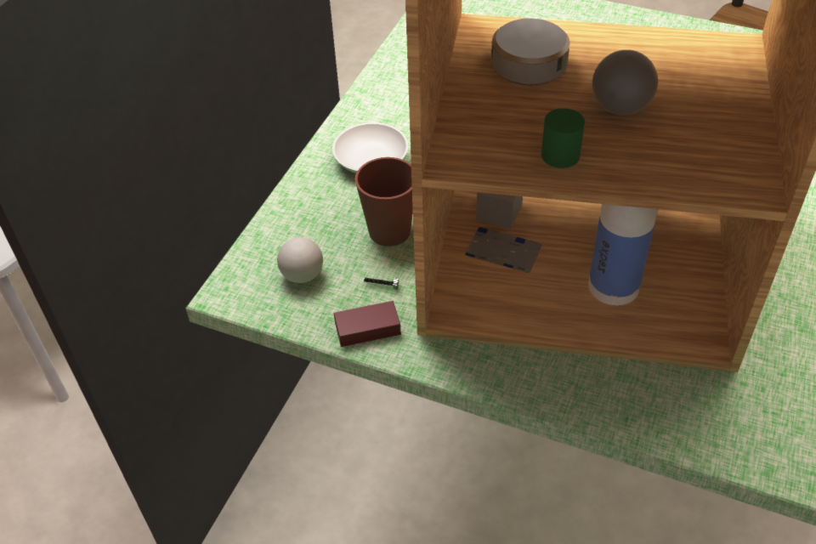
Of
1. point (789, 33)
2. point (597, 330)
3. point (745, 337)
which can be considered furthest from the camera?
point (597, 330)

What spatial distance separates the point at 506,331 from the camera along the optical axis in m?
1.102

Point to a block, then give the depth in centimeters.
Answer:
(367,323), 110.3 centimeters

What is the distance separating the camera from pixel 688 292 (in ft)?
3.718

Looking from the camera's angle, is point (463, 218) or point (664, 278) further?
point (463, 218)

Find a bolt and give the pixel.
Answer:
(383, 282)

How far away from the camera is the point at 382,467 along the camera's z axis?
81.32 inches

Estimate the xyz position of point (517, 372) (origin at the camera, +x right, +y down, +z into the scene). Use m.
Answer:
(0.125, 0.115, 1.074)

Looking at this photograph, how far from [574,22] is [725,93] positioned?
0.204 m

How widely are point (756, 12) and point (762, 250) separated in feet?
5.456

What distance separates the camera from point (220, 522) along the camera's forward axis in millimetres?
1989

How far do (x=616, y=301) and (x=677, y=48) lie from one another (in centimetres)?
29.8

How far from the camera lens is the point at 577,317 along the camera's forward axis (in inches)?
43.80

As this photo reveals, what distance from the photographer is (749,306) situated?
3.274ft

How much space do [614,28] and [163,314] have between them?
2.865 feet

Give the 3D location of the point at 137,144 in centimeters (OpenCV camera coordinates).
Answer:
(-39.3, -18.6, 136.3)

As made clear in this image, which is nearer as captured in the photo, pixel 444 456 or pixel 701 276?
pixel 701 276

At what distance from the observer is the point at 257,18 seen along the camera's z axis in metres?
1.591

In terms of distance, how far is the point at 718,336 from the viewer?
1087 mm
